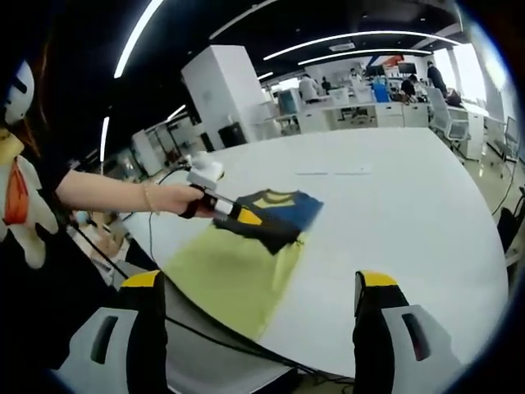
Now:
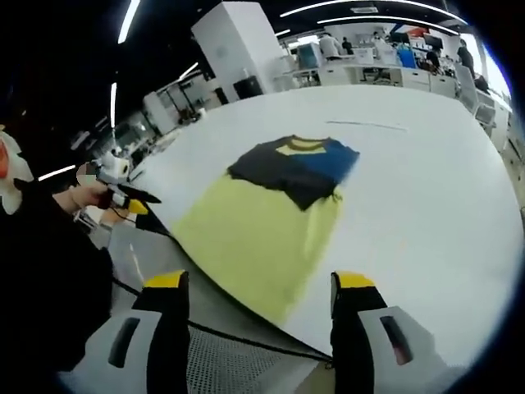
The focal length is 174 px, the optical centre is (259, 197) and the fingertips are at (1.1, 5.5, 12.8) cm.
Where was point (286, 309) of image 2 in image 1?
[259, 328]
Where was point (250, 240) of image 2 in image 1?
[231, 279]
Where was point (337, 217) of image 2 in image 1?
[299, 259]
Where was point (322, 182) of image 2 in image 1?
[289, 231]
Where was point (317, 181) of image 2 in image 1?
[285, 230]
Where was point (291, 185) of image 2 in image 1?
[264, 234]
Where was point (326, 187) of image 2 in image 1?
[292, 235]
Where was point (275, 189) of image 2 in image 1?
[251, 237]
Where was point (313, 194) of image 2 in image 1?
[281, 241]
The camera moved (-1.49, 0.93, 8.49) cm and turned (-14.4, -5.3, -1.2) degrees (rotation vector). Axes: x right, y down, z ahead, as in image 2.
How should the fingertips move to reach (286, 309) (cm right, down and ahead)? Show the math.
Same point in image 1: (259, 328)
Lens distortion: too large to triangulate
Estimated depth ≈ 20.0 cm
Right of the camera ≈ 3.6 cm
Down from the camera ≈ 15.2 cm
Offset = (right, down, depth) - fingertips = (3.6, 15.2, 20.0) - (1.1, 5.5, 12.8) = (2.5, 9.7, 7.2) cm
Between the fingers? no
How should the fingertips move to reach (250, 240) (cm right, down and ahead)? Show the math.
Same point in image 1: (231, 279)
Lens distortion: too large to triangulate
Estimated depth ≈ 31.0 cm
Right of the camera = (x - centre x) · depth / focal length = (250 - 259) · 31.0 / 174 = -1.6 cm
Down from the camera = (y - centre y) · depth / focal length = (240 - 197) · 31.0 / 174 = 7.7 cm
Offset = (right, down, depth) - fingertips = (-1.6, 7.7, 31.0) - (1.1, 5.5, 12.8) = (-2.7, 2.2, 18.2) cm
Between the fingers? no
